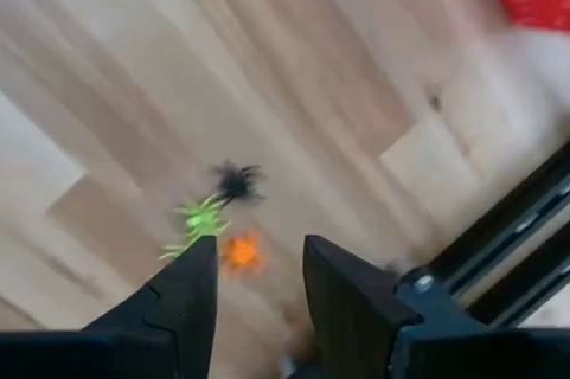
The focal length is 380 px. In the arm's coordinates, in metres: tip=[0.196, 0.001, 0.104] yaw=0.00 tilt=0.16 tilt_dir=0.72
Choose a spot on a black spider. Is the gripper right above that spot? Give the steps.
Black spider: at (239, 179)
Going straight down, the gripper lands at: (224, 166)
Offset right in the image ≈ 0.009 m
Offset up in the image ≈ -0.008 m
Image right, in the arm's axes = (cos(yaw), sin(yaw)) = (cos(0.00), sin(0.00)) = (1.000, 0.000)
Image up, in the arm's axes = (-sin(yaw), cos(yaw)) = (0.000, 1.000)
Move = offset right × image right + offset up × image up = 0.009 × (1.000, 0.000) + (-0.008) × (0.000, 1.000) = (0.009, -0.008) m
Goal = tip + move = (0.196, 0.001) + (0.009, -0.008) = (0.205, -0.007) m
Length of the move = √(0.009² + (-0.008)²) = 0.012 m
Lined up (within 0.02 m)? 0.012 < 0.02, so yes
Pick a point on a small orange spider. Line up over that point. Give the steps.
Small orange spider: at (242, 257)
Going straight down, the gripper lands at: (224, 166)
Offset right in the image ≈ 0.011 m
Offset up in the image ≈ -0.059 m
Image right, in the arm's axes = (cos(yaw), sin(yaw)) = (cos(0.00), sin(0.00)) = (1.000, 0.000)
Image up, in the arm's axes = (-sin(yaw), cos(yaw)) = (0.000, 1.000)
Move = offset right × image right + offset up × image up = 0.011 × (1.000, 0.000) + (-0.059) × (0.000, 1.000) = (0.011, -0.059) m
Goal = tip + move = (0.196, 0.001) + (0.011, -0.059) = (0.207, -0.058) m
Length of the move = √(0.011² + (-0.059)²) = 0.060 m
Lined up before the move (within 0.02 m)? 0.060 ≥ 0.02, so no
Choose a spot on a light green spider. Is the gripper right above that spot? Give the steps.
Light green spider: at (200, 213)
Going straight down, the gripper lands at: (224, 166)
Offset right in the image ≈ -0.014 m
Offset up in the image ≈ -0.028 m
Image right, in the arm's axes = (cos(yaw), sin(yaw)) = (cos(0.00), sin(0.00)) = (1.000, 0.000)
Image up, in the arm's axes = (-sin(yaw), cos(yaw)) = (0.000, 1.000)
Move = offset right × image right + offset up × image up = -0.014 × (1.000, 0.000) + (-0.028) × (0.000, 1.000) = (-0.014, -0.028) m
Goal = tip + move = (0.196, 0.001) + (-0.014, -0.028) = (0.182, -0.027) m
Length of the move = √((-0.014)² + (-0.028)²) = 0.031 m
Lined up (within 0.02 m)? 0.031 ≥ 0.02, so no
